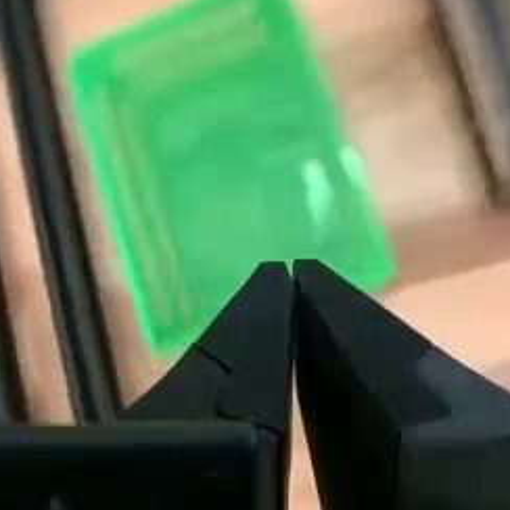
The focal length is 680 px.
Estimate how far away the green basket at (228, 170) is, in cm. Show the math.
Actual span: about 12.0 cm
Edges: (102, 199), (339, 123)
Span in the image = sqrt((339 - 102)^2 + (199 - 123)^2) = 249 px
Distance = focal length * actual span / span in the image = 680 * 12.0 / 249 = 32.8 cm
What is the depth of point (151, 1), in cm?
39.0
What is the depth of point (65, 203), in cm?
37.3
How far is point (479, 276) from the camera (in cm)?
32.8
